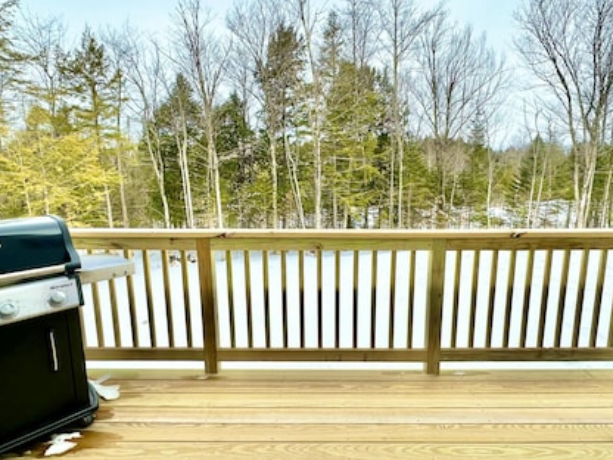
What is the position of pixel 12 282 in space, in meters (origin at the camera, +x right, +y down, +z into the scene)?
(-1.13, 0.20, 1.53)

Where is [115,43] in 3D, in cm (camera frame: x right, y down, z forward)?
(-494, -485, 1021)

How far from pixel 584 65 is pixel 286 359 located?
1137cm

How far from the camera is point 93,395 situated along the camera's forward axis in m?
1.89

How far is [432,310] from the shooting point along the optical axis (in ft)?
7.25

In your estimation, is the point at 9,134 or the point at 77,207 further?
the point at 77,207

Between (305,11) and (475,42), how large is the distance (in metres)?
4.80

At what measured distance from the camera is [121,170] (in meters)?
11.3

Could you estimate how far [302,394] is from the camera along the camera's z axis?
2070mm

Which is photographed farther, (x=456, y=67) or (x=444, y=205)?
(x=444, y=205)

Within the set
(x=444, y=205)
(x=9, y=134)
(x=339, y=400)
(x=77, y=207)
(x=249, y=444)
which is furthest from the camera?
(x=444, y=205)

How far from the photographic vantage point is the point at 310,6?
8940 millimetres

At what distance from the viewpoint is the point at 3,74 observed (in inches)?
333

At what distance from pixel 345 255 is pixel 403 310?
12.1ft

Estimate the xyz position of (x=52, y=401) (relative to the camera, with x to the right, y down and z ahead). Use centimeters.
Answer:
(-110, 75, 170)

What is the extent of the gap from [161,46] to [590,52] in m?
10.9

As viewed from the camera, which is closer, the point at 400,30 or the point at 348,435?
the point at 348,435

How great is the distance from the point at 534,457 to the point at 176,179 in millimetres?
11875

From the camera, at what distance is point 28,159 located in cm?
937

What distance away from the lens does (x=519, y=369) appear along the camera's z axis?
2.32 metres

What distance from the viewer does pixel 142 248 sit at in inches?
88.5

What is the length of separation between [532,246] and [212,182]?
1001 cm

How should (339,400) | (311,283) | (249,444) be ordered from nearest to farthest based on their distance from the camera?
(249,444) → (339,400) → (311,283)
